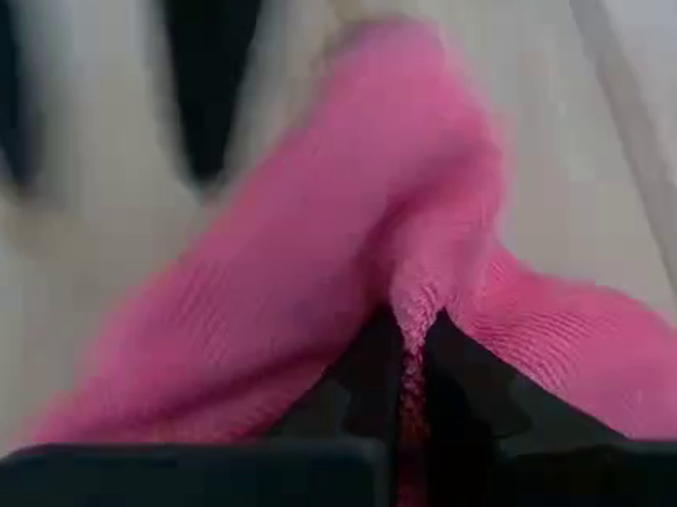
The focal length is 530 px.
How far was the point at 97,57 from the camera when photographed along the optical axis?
0.588 ft

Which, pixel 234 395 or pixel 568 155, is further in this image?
pixel 568 155

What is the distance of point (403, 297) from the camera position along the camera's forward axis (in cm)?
9.2

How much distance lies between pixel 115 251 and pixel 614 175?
175mm

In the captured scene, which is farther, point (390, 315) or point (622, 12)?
point (622, 12)

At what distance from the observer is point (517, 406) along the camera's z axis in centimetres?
6.4

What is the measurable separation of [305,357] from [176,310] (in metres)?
0.02

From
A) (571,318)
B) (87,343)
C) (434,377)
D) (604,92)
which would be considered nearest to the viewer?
(434,377)

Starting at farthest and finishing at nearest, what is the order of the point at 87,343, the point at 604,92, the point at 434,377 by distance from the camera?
the point at 604,92 > the point at 87,343 > the point at 434,377

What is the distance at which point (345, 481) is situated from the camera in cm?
3.5

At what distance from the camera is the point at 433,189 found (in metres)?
0.10

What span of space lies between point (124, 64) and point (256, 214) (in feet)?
0.38

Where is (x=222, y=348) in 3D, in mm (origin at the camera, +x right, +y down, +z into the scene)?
(-19, 16, 90)

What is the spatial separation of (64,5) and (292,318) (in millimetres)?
161

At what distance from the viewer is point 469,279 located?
0.10 m

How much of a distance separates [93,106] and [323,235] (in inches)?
4.55

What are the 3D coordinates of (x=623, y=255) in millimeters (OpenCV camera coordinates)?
(99, 1, 180)

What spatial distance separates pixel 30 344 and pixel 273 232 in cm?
8.6

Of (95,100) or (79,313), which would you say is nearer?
(79,313)

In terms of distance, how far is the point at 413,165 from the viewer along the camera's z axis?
0.10m

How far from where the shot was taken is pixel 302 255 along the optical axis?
0.10 meters

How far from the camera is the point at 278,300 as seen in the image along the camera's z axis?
93 mm

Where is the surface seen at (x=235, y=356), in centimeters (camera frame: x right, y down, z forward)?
(-1.7, 1.7, 9.1)
